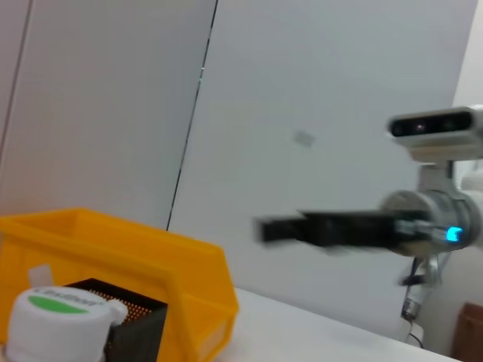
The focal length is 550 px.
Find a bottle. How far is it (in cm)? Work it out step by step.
Position in the image: (59, 326)
Opposite edges: (8, 330), (103, 350)
Size in the image = sqrt((103 - 8)^2 + (350 - 330)^2) = 97 px
Physical size: about 3.0 cm
Depth = focal length * physical size / size in the image = 550 * 3.0 / 97 = 17.0 cm
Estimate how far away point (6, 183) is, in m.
0.57
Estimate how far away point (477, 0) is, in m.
0.79
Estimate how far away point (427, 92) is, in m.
0.81
